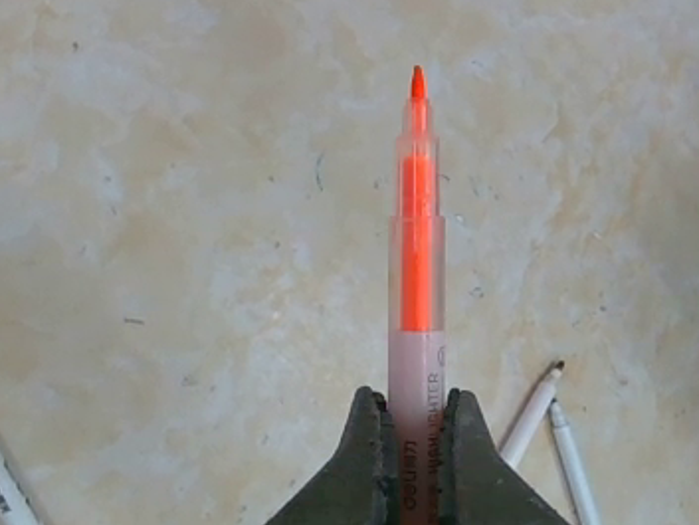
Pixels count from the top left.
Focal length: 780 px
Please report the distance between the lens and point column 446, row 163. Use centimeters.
37.5 cm
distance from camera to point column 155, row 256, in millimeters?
314 mm
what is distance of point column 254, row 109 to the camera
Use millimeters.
342 mm
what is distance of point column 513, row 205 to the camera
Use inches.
15.2 in
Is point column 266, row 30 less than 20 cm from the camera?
No
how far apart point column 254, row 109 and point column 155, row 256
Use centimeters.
7.8 cm
